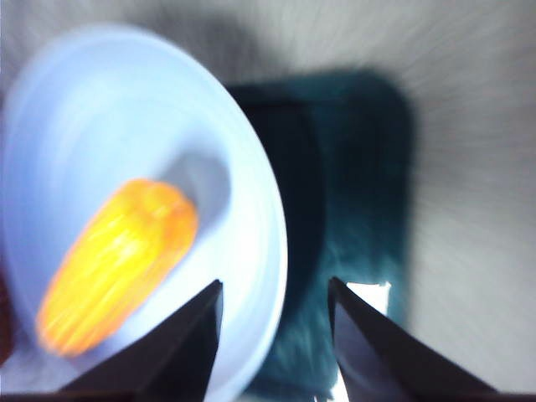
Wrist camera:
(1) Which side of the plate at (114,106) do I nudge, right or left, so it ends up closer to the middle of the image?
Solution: left
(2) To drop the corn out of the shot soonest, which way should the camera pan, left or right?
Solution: right
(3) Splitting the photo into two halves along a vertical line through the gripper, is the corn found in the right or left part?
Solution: left
